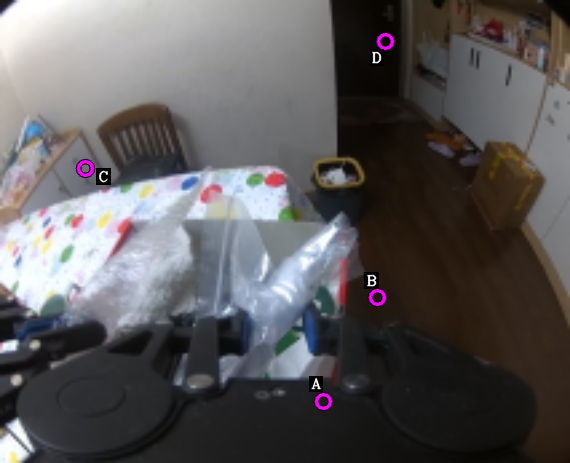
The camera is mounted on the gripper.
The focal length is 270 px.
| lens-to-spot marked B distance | 1081 millimeters |
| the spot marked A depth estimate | 51 millimeters |
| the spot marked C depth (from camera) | 1044 millimeters |
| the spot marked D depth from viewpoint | 1922 millimeters |
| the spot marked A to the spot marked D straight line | 2964 millimeters |
